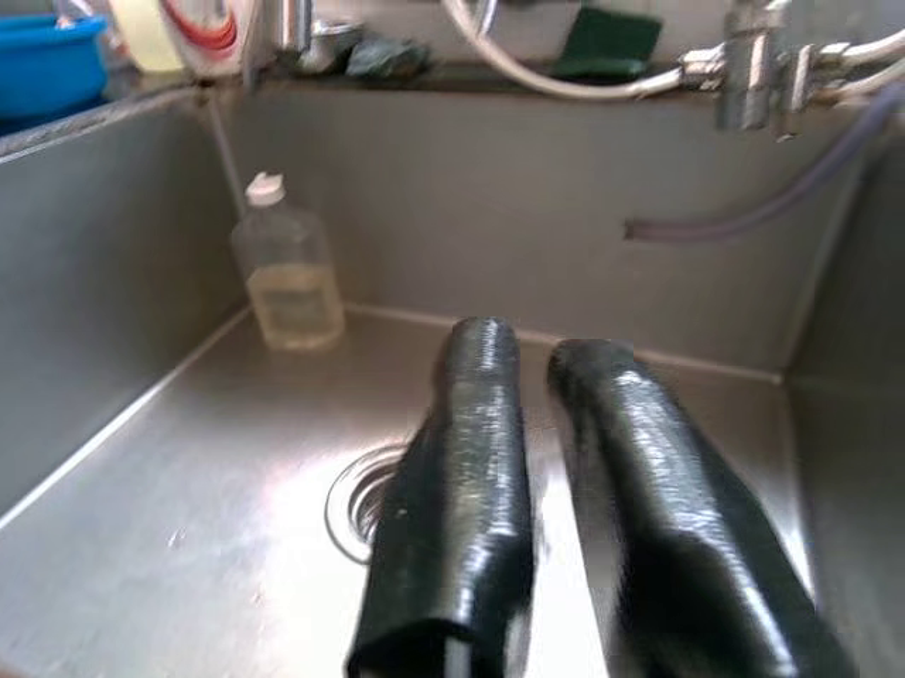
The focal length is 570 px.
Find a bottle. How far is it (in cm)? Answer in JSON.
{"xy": [277, 240], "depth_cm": 47.3}
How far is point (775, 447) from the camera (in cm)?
40.6
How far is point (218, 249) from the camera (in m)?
0.546
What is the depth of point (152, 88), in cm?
47.4
